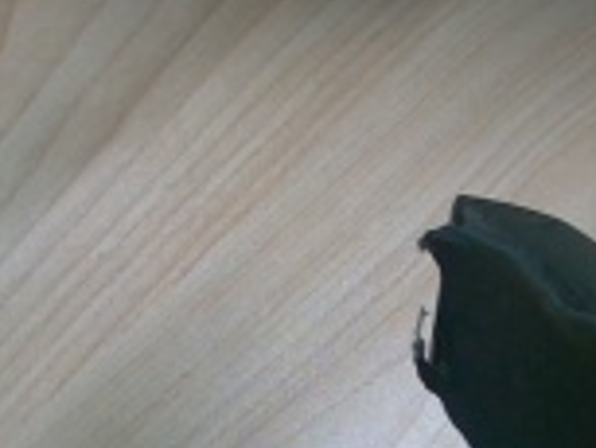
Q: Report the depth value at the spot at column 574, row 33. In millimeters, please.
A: The camera is 230 mm from the spot at column 574, row 33.
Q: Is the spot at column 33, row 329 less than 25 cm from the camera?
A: yes
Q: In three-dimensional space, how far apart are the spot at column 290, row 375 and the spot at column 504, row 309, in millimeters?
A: It's about 83 mm.
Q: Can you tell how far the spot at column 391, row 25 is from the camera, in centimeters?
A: It's roughly 21.5 cm from the lens.
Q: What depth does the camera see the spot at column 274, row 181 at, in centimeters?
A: I'd say 19.0 cm.
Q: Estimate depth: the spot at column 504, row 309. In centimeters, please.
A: 9.7 cm.
